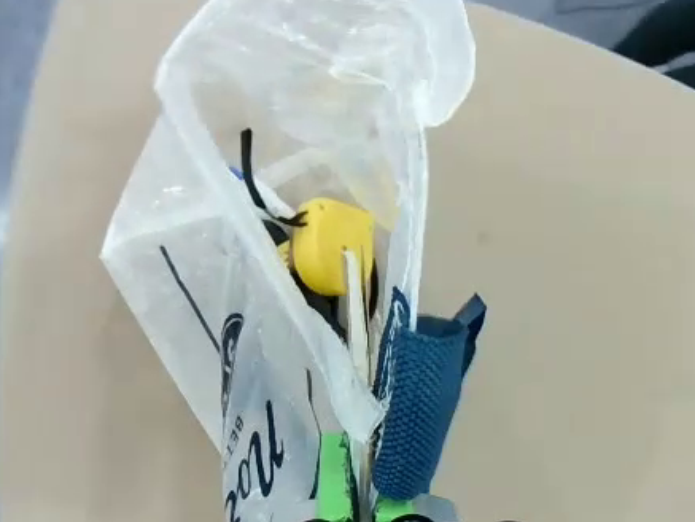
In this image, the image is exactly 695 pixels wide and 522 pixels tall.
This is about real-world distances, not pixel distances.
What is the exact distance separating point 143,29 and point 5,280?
0.225 meters

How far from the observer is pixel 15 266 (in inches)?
16.11

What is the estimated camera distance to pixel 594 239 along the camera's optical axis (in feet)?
1.495

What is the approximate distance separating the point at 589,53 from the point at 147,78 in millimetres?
363

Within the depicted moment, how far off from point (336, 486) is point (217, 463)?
0.348 meters

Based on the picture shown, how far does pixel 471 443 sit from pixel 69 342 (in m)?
0.337

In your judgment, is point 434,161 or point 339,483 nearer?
point 339,483

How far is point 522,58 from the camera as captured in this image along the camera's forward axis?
1.451 ft

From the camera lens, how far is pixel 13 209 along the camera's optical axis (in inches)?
16.01

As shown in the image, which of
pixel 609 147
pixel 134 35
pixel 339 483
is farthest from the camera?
pixel 609 147

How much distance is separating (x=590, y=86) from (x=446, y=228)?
7.12 inches

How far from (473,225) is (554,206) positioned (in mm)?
73

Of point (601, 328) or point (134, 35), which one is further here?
point (601, 328)

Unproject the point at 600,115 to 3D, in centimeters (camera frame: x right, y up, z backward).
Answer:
(21.3, 12.9, -45.2)

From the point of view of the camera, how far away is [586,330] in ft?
1.506

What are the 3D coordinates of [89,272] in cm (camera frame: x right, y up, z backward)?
(-19.9, -0.6, -41.6)

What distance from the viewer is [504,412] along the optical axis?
0.455m

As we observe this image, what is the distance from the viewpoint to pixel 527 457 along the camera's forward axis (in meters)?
0.459

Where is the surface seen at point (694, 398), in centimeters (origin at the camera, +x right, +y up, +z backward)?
(33.4, -12.7, -47.4)

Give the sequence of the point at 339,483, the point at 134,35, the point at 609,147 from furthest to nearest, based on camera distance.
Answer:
1. the point at 609,147
2. the point at 134,35
3. the point at 339,483

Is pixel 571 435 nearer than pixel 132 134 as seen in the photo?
No

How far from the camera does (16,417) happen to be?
1.359 ft

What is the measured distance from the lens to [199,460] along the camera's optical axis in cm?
43.2
